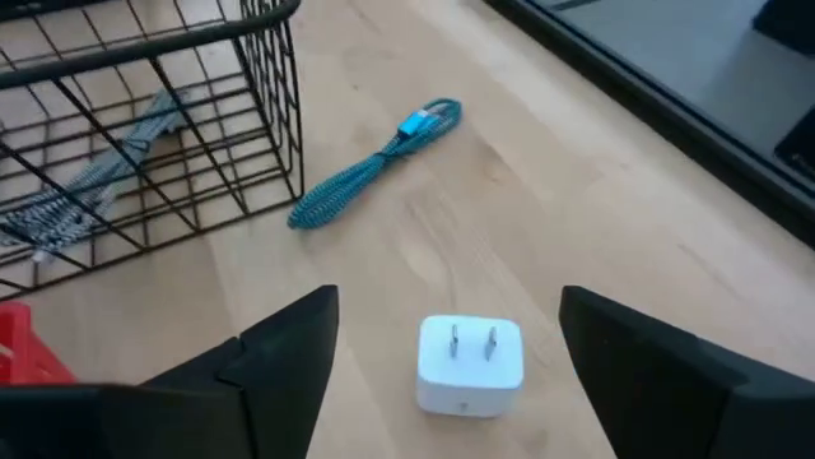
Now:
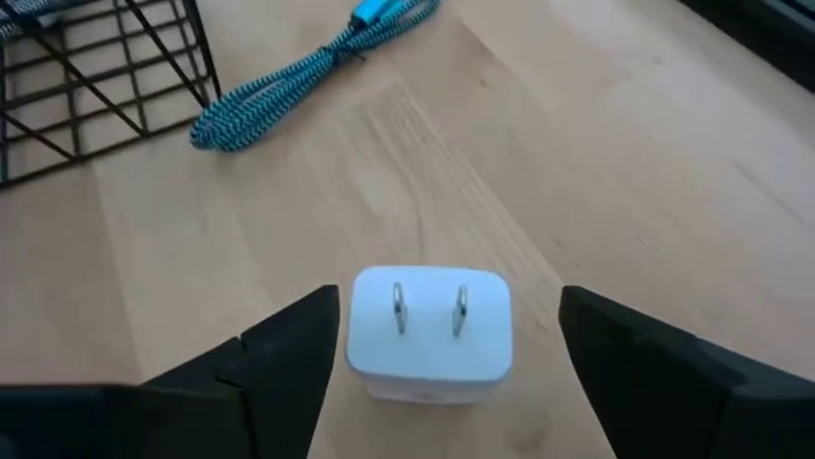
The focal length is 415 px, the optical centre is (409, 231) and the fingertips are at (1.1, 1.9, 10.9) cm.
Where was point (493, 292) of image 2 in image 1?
[511, 332]
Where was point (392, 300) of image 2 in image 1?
[451, 335]
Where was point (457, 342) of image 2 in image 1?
[488, 363]
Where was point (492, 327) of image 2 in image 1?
[510, 353]
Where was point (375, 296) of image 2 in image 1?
[436, 334]
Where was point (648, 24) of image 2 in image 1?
[618, 138]
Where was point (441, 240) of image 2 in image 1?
[467, 297]
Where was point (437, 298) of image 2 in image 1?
[476, 335]
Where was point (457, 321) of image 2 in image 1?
[489, 350]
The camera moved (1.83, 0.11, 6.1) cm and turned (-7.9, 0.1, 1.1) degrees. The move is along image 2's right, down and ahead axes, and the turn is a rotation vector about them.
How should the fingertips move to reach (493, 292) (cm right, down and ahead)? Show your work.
Same point in image 1: (511, 332)
Lens distortion: small
Corrected for the turn = (511, 332) rotated by (7.9, -0.1, -1.1) degrees = (509, 271)
Parallax in y = 271 − 292 = -21 px
Pixels from centre = 271 − 231 = 40 px
Depth = (focal length × move down − pixels from centre × move ahead) ÷ parallax = (415 × 0.11 − 40 × 6.1) ÷ (-21) = (45.65 − 244) ÷ (-21) = -198.35 ÷ (-21) = 9.4 cm
Right of the camera = (x − centre x) × depth ÷ focal length = (493 − 409) × 9.4 ÷ 415 = 1.9 cm
Down from the camera = (y − centre y) × depth ÷ focal length = (292 − 231) × 9.4 ÷ 415 = 1.4 cm
From the fingertips = (right, down, depth) − fingertips = (1.9, 1.4, 9.4) − (1.1, 1.9, 10.9) = (0.8, -0.5, -1.5) cm
Would the fingertips close on that exact spot? yes
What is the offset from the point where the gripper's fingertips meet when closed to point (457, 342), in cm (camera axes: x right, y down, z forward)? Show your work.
Same point in image 1: (488, 363)
Lens distortion: small
Corrected for the turn = (488, 363) rotated by (7.9, -0.1, -1.1) degrees = (487, 301)
Parallax in y = 301 − 342 = -41 px
Pixels from centre = 301 − 231 = 70 px
Depth = (focal length × move down − pixels from centre × move ahead) ÷ parallax = (415 × 0.11 − 70 × 6.1) ÷ (-41) = (45.65 − 427) ÷ (-41) = -381.35 ÷ (-41) = 9.3 cm
Right of the camera = (x − centre x) × depth ÷ focal length = (457 − 409) × 9.3 ÷ 415 = 1.1 cm
Down from the camera = (y − centre y) × depth ÷ focal length = (342 − 231) × 9.3 ÷ 415 = 2.5 cm
From the fingertips = (right, down, depth) − fingertips = (1.1, 2.5, 9.3) − (1.1, 1.9, 10.9) = (0.0, 0.6, -1.6) cm
Would the fingertips close on that exact spot? yes
